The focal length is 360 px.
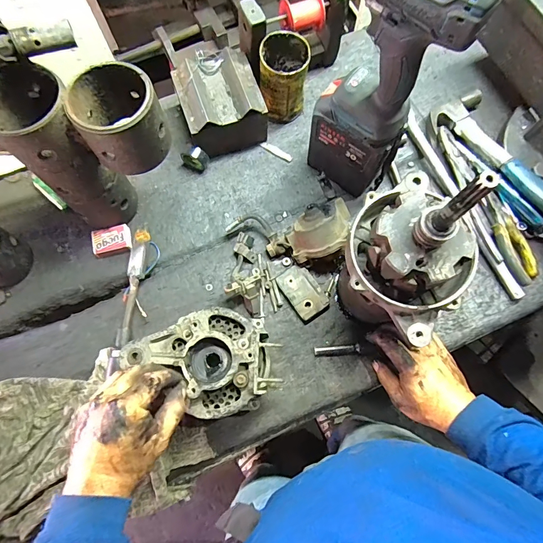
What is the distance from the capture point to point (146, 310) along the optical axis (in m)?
0.542

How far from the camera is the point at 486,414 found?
1.362 ft

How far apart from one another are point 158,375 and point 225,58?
0.465m

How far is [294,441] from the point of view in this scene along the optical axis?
122.7cm

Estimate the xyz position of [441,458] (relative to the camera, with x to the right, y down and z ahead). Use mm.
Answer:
(144, 158, 308)

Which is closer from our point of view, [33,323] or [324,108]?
[324,108]

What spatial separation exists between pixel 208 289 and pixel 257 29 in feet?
1.239

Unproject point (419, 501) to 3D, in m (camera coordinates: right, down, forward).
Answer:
(0.101, 0.158, 0.249)

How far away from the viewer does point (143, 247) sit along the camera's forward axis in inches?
21.38

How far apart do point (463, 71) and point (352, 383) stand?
0.599 m

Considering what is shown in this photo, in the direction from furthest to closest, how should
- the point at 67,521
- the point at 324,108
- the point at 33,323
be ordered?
the point at 33,323, the point at 324,108, the point at 67,521

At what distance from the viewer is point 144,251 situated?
544mm

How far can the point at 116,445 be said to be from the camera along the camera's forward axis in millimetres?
324

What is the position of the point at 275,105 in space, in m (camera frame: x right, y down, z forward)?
(0.007, -0.268, 0.587)

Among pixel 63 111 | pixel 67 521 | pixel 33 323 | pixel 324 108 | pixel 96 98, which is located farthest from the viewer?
pixel 33 323

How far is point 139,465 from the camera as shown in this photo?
33.6 centimetres

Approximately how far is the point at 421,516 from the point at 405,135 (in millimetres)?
555

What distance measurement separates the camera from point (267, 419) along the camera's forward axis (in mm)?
501

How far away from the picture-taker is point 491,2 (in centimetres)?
27.5

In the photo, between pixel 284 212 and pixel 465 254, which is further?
pixel 284 212

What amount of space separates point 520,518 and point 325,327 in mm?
314

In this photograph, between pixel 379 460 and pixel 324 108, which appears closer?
pixel 379 460

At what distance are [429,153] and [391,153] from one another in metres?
0.134
